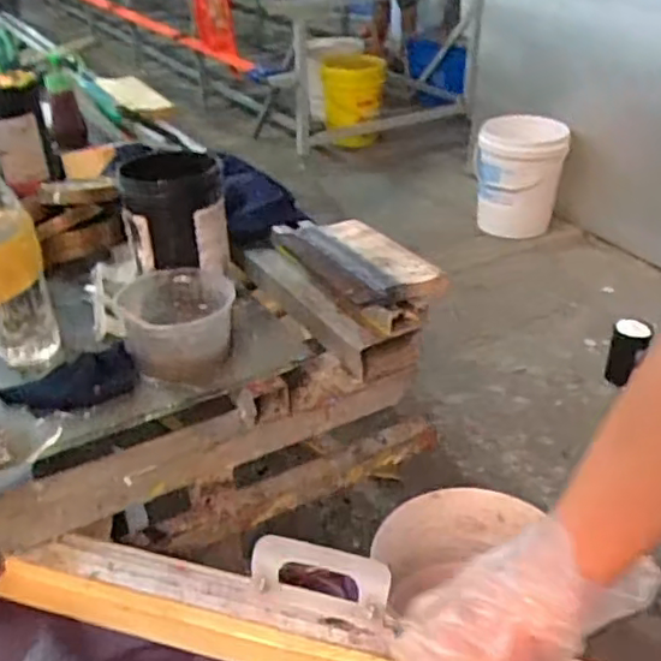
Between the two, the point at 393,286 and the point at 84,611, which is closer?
the point at 84,611

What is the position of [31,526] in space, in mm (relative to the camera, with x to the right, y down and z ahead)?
(-263, 173, 649)

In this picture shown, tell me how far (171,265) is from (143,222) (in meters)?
0.057

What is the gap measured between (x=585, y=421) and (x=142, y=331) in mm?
1501

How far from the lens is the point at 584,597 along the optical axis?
1.585 ft

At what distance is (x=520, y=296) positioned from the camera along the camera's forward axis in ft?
7.636

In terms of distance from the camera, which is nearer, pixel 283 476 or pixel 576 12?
pixel 283 476

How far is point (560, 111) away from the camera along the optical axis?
2395 millimetres

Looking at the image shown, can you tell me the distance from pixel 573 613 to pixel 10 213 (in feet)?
1.959

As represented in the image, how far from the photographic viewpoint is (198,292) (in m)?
0.771

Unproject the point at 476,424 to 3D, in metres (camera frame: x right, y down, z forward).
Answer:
(0.358, 0.232, 1.854)

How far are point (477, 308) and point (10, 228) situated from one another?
1.692 metres

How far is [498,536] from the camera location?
1.229m

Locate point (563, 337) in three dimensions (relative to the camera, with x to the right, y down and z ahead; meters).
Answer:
(0.661, 0.019, 2.166)

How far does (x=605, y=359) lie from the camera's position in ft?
6.918

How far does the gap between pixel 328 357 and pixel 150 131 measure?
599 millimetres

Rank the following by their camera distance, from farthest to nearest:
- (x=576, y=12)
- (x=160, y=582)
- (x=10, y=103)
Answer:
(x=576, y=12)
(x=10, y=103)
(x=160, y=582)

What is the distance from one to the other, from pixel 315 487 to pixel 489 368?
1.348 metres

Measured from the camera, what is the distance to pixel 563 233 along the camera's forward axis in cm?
264.2

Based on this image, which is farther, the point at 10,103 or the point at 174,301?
the point at 10,103

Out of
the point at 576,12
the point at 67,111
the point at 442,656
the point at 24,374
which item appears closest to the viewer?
the point at 442,656

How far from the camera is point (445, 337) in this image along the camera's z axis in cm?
211.2

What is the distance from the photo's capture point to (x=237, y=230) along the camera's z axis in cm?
91.1
